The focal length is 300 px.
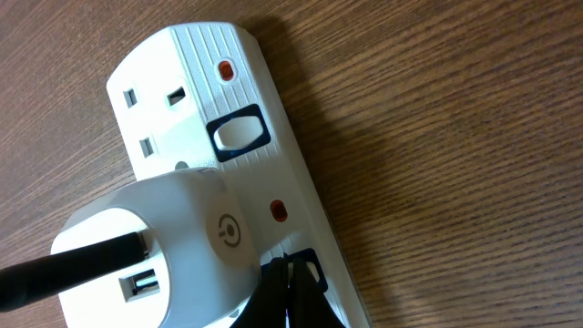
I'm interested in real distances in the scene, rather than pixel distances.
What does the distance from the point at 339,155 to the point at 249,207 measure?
3.9 cm

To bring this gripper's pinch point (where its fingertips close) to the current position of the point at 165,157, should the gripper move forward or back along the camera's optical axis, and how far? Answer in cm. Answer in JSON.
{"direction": "forward", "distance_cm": 2.1}

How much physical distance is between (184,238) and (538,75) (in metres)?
0.111

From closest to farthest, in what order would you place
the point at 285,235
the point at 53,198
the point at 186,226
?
the point at 186,226, the point at 285,235, the point at 53,198

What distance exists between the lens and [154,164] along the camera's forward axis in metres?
0.119

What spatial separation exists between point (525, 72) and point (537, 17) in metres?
0.016

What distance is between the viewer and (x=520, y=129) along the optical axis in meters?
0.090

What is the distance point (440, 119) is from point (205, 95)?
83 millimetres

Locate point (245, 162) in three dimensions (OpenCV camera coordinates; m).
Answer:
(-0.015, 0.000, 0.105)

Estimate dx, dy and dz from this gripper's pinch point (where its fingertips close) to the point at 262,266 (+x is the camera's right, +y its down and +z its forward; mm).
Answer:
(-9, 0, 6)

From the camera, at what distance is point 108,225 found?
0.079 m

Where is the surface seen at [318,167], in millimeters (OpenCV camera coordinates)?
(12, 2, 117)

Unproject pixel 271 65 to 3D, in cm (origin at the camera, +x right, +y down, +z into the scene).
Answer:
(-0.7, -4.1, 12.2)

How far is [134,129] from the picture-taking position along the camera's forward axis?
122 mm

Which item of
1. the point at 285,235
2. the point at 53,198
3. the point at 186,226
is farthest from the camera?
the point at 53,198

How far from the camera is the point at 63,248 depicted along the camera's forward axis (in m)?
0.086

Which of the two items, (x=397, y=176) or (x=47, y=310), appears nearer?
(x=397, y=176)

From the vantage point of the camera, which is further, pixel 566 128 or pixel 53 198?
pixel 53 198

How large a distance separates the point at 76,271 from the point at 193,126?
0.199 ft

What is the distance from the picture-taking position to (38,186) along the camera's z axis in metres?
0.197

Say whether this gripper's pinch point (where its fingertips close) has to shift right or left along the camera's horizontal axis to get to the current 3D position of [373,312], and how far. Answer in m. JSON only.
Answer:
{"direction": "right", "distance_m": 0.032}

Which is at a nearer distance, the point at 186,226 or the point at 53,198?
the point at 186,226

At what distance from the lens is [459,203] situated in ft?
0.321

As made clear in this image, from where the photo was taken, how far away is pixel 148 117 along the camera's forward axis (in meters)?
0.118

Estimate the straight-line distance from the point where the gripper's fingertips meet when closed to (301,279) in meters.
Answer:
0.020

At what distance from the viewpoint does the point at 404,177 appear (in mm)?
104

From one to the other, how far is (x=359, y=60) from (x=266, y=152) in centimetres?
4.8
